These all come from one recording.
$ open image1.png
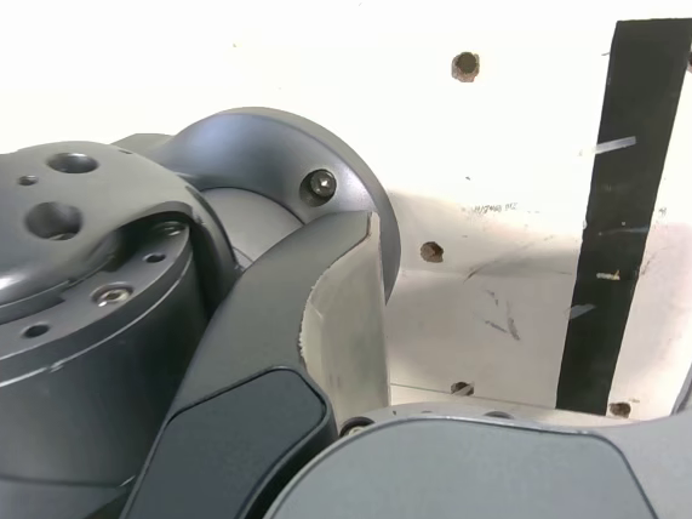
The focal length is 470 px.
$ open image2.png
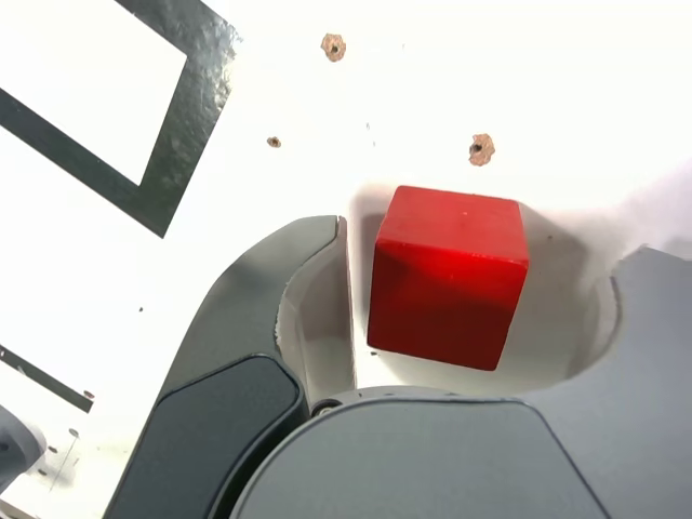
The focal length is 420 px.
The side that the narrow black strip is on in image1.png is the right.
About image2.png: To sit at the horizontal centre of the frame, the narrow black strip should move right.
